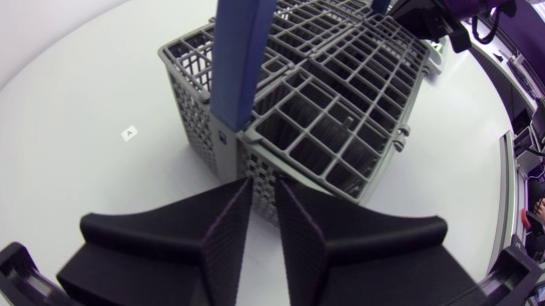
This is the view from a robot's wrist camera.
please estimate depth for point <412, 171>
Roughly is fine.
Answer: Approximately 25 centimetres.
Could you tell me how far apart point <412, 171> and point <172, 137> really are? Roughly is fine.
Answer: Estimated: 29 centimetres.
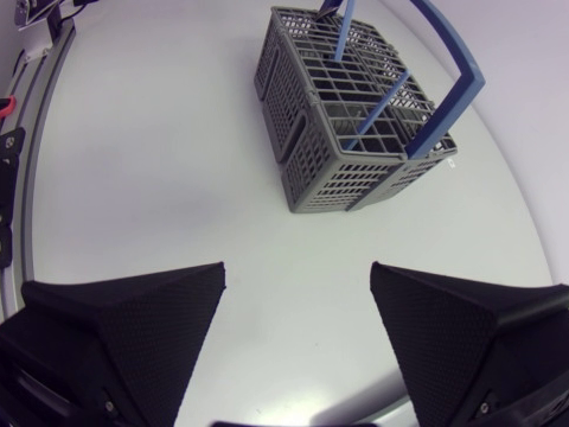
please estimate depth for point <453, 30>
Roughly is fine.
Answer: Approximately 13 centimetres.
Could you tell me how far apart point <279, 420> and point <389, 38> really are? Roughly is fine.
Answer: Estimated: 77 centimetres.
